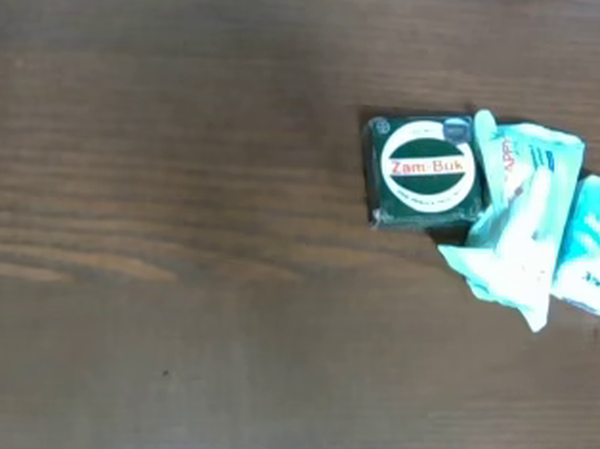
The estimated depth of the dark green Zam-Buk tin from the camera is 36 cm.
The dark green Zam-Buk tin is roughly 6 cm across.
